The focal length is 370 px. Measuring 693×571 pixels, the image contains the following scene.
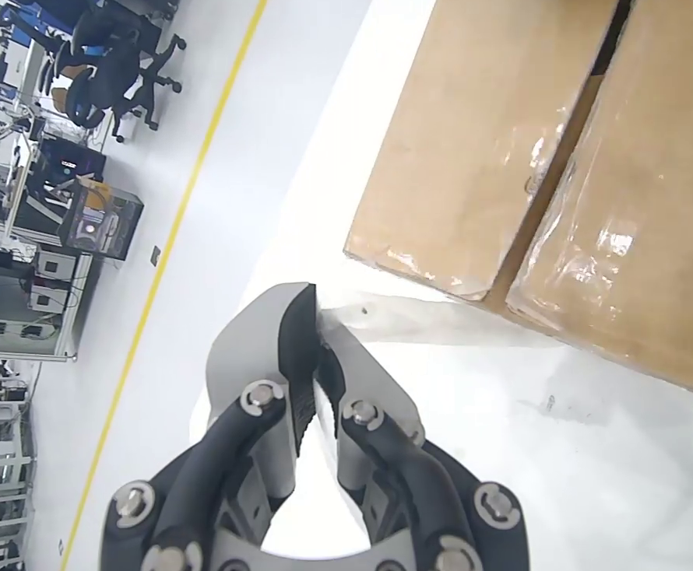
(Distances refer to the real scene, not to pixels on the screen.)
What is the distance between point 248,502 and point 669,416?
315 millimetres

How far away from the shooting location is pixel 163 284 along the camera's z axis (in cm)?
220.7

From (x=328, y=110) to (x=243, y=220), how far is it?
4.372ft

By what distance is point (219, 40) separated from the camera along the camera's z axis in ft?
7.506

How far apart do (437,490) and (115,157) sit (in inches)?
155.88

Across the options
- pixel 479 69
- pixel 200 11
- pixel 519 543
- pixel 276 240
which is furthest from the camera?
pixel 200 11

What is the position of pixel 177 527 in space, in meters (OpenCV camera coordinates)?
(-0.029, 0.042, 0.058)

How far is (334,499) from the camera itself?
422 mm

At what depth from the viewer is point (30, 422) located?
3.864 m

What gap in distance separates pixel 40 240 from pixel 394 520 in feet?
11.239

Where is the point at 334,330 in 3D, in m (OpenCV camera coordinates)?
(-0.004, 0.014, 0.119)

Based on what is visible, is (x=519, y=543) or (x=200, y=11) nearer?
(x=519, y=543)

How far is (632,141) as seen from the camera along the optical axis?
0.167 m

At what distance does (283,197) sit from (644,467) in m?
1.546

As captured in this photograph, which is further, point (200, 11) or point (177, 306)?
point (200, 11)

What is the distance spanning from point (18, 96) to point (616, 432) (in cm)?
566.4

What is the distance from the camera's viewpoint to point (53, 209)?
2574 mm

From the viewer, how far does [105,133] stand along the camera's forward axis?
136.06 inches

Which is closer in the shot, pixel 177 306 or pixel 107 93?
pixel 177 306

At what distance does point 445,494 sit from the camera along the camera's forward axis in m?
0.069

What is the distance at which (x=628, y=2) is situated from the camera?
0.181 m

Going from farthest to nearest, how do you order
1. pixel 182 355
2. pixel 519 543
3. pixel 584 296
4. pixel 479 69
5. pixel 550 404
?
pixel 182 355, pixel 550 404, pixel 479 69, pixel 584 296, pixel 519 543

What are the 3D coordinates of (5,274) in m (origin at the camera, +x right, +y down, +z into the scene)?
(-2.907, -0.109, 2.866)
